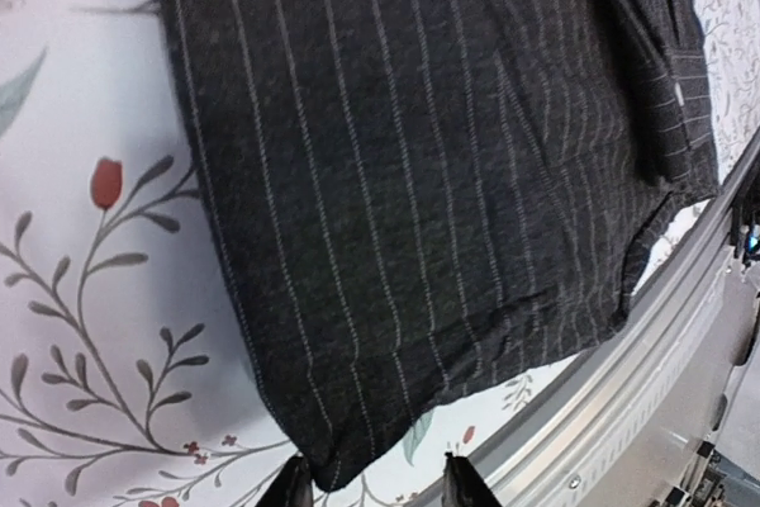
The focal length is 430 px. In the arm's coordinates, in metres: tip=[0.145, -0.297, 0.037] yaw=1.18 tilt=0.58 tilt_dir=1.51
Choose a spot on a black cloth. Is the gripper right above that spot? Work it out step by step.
Black cloth: pixel (450, 150)
Going straight down, the gripper lands at: (359, 453)
Gap right in the picture ≈ 0.032 m
Gap up in the picture ≈ 0.073 m
Picture right, in the arm's axes = (cos(yaw), sin(yaw)) = (cos(1.18), sin(1.18)) = (0.381, 0.925)
Picture up, in the arm's axes = (-sin(yaw), cos(yaw)) = (-0.925, 0.381)
Move = gap right · picture right + gap up · picture up = 0.032 · (0.381, 0.925) + 0.073 · (-0.925, 0.381) = (-0.055, 0.057) m
New position = tip + move = (0.145, -0.297) + (-0.055, 0.057) = (0.090, -0.240) m
Distance to move = √((-0.055)² + 0.057²) = 0.079 m
Lined up (within 0.02 m)? 0.079 ≥ 0.02, so no
